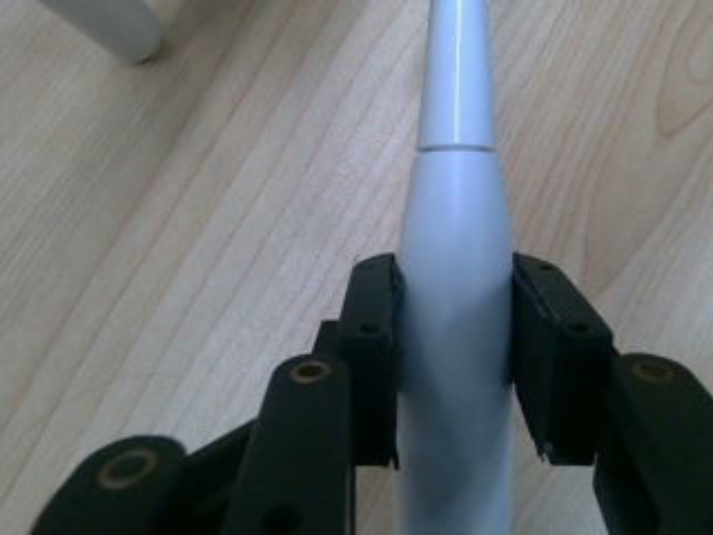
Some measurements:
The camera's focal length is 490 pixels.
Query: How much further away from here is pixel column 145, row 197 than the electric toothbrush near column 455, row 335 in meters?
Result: Around 0.059 metres
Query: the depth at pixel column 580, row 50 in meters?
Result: Around 0.142 metres
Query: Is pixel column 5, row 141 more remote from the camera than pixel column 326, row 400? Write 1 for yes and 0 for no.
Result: 1
